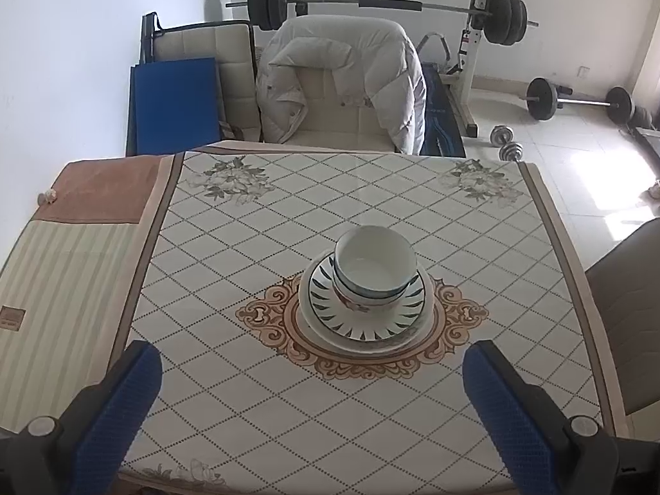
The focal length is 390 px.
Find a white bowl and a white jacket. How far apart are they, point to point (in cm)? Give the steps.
White bowl: at (376, 261), depth ≈ 54.0 cm
White jacket: at (373, 62), depth ≈ 119.8 cm
Difference in the image plane ≈ 60.8 cm
Depth difference = 119.8 − 54.0 = 65.8 cm
Distance = √(difference in the image plane² + depth difference²) = √(60.8² + 65.8²) = 89.6 cm
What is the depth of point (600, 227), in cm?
162.2
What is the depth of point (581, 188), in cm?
180.6
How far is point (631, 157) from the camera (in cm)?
200.7
